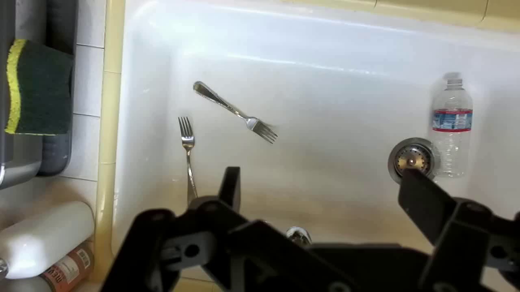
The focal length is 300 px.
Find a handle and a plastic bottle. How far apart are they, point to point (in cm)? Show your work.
Handle: pixel (201, 88), depth ≈ 64.6 cm
Plastic bottle: pixel (452, 102), depth ≈ 58.9 cm
Offset in the image plane ≈ 50.8 cm
Depth offset = 64.6 - 58.9 = 5.7 cm
Distance = sqrt(offset in the image plane^2 + depth offset^2) = sqrt(50.8^2 + 5.7^2) = 51.1 cm
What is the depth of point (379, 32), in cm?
51.4
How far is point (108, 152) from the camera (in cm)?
50.4
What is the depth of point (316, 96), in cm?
64.2
